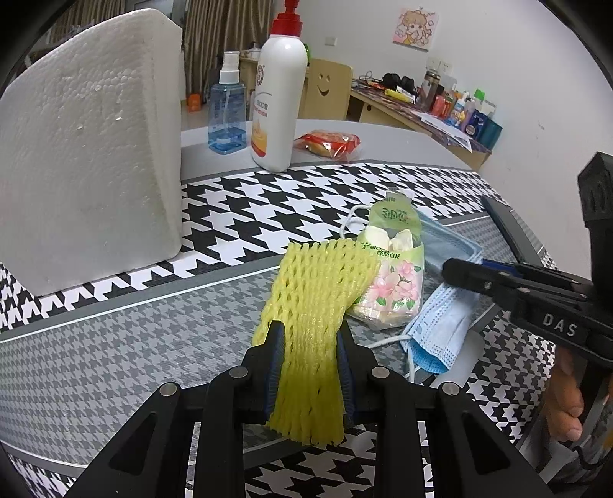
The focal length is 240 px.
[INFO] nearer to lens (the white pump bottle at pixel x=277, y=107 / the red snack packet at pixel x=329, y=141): the white pump bottle
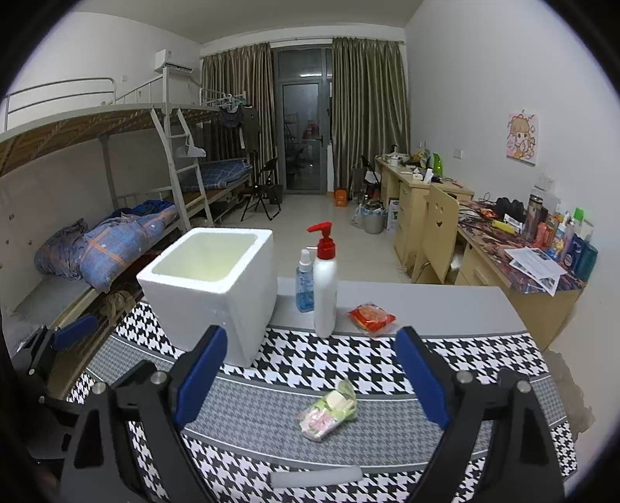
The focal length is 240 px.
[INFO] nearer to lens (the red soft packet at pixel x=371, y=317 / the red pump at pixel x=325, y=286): the red pump
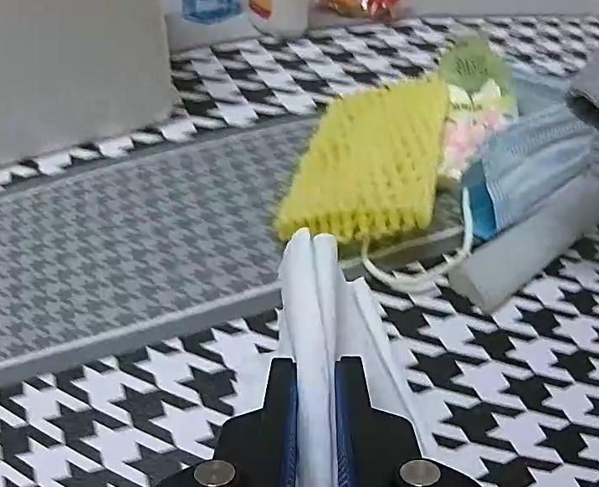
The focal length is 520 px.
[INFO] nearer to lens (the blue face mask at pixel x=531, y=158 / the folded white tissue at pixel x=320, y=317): the folded white tissue
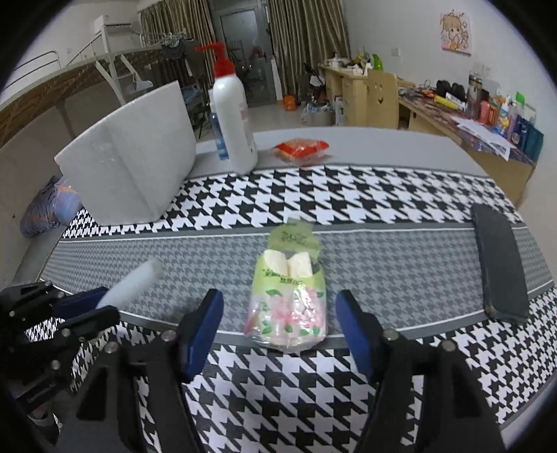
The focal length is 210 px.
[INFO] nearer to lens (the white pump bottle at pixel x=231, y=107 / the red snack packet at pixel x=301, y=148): the white pump bottle
